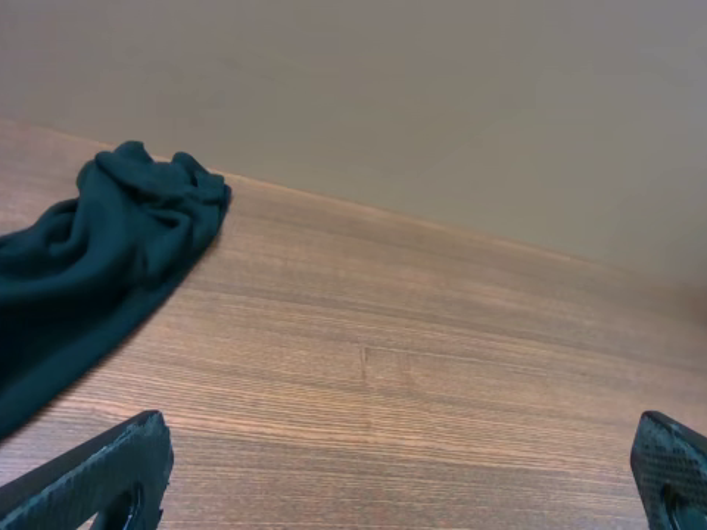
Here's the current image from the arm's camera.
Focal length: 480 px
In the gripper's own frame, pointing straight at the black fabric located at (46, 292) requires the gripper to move down.
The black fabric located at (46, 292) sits 28.0 centimeters from the gripper's fingertips.
